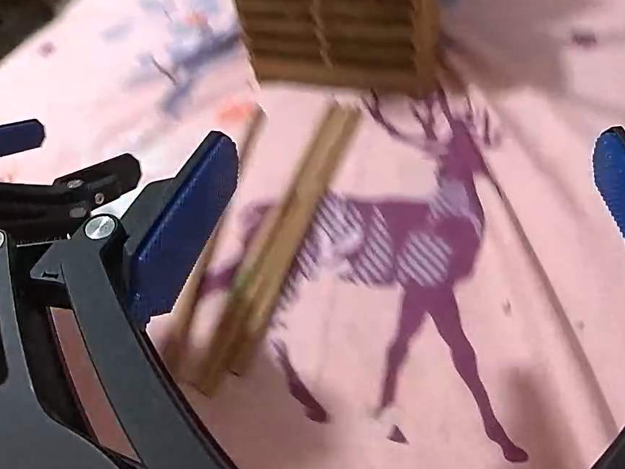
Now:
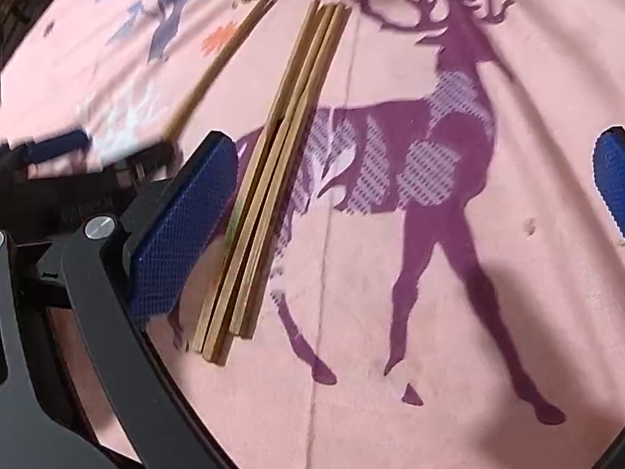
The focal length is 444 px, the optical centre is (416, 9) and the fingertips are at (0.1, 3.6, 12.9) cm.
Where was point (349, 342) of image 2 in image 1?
[344, 388]
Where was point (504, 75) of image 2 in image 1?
[494, 188]
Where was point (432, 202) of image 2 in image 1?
[427, 282]
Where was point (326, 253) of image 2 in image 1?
[329, 314]
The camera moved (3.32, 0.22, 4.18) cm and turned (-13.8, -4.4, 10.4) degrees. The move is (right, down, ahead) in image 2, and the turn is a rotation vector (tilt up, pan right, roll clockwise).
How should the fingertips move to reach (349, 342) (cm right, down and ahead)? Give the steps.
Same point in image 1: (344, 388)
Lens distortion: too large to triangulate
Estimated depth ≈ 13.2 cm
Right of the camera ≈ -2.5 cm
Down from the camera ≈ 12.6 cm
From the fingertips = (right, down, depth) - fingertips = (-2.5, 12.6, 13.2) - (0.1, 3.6, 12.9) = (-2.6, 9.0, 0.3) cm
If I closed now, would that point be between the fingertips? no
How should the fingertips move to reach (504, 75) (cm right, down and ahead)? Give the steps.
Same point in image 1: (494, 188)
Lens distortion: too large to triangulate
Estimated depth ≈ 19.9 cm
Right of the camera = (x - centre x) × depth / focal length = (504 - 416) × 19.9 / 444 = 3.9 cm
Down from the camera = (y - centre y) × depth / focal length = (75 - 9) × 19.9 / 444 = 3.0 cm
From the fingertips = (right, down, depth) - fingertips = (3.9, 3.0, 19.9) - (0.1, 3.6, 12.9) = (3.8, -0.6, 7.0) cm
If I closed now, would that point be between the fingertips? no
